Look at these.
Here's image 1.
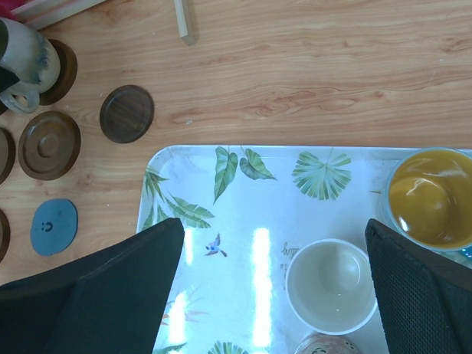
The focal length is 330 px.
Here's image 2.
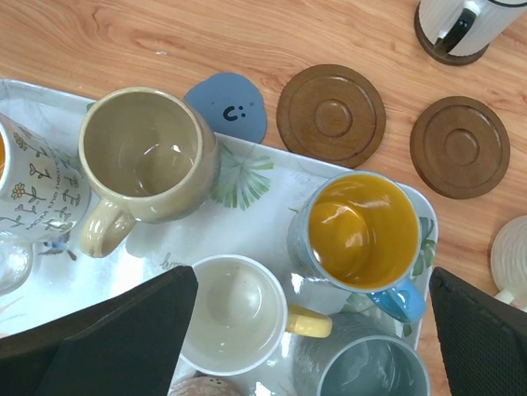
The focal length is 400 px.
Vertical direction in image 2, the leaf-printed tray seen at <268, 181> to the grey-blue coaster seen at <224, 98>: up.
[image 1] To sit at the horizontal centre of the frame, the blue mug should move left.
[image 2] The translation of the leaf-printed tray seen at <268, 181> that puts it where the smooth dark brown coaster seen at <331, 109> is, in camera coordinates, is 6.1cm to the right, 7.4cm up and 1.6cm forward.
